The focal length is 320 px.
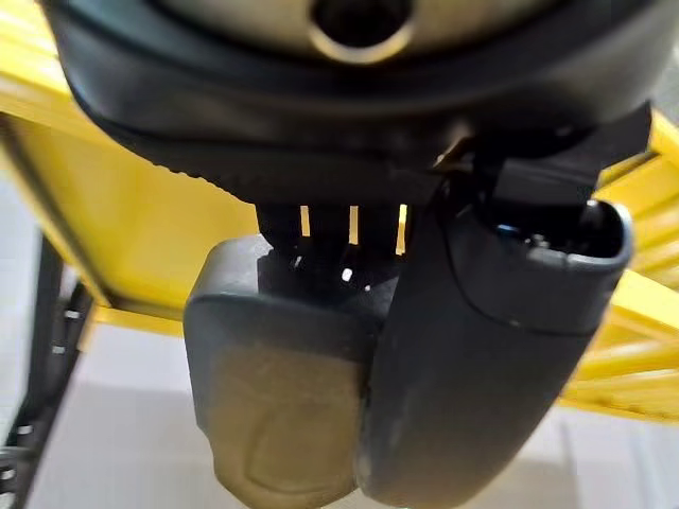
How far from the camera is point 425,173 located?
63mm

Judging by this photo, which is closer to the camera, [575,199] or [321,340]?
[575,199]

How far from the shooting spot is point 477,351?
7.1cm

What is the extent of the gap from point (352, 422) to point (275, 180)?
0.250 feet

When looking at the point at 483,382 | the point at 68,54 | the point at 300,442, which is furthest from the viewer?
the point at 300,442

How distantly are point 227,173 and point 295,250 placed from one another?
0.137ft

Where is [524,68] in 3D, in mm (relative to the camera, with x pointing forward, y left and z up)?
(46, -24, 28)

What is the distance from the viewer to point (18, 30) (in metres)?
0.144

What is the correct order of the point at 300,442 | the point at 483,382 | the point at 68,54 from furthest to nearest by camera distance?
the point at 300,442, the point at 483,382, the point at 68,54

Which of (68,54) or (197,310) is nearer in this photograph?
(68,54)

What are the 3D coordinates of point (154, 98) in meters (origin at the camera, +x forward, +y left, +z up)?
(0.054, 0.034, 0.029)

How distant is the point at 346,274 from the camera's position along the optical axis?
0.328 ft

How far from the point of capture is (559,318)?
0.063m

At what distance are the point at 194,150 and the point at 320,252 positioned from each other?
0.050 metres

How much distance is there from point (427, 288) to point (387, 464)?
0.053 meters

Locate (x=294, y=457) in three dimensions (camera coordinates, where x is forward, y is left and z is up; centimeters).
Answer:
(10.9, 2.1, -6.5)

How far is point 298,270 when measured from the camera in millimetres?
98

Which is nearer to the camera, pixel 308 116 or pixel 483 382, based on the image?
pixel 308 116

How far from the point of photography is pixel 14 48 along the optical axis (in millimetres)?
145

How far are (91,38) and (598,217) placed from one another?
9.0 cm

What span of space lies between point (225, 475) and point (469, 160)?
128 millimetres

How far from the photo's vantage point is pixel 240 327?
3.57 inches

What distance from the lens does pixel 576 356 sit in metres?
0.069
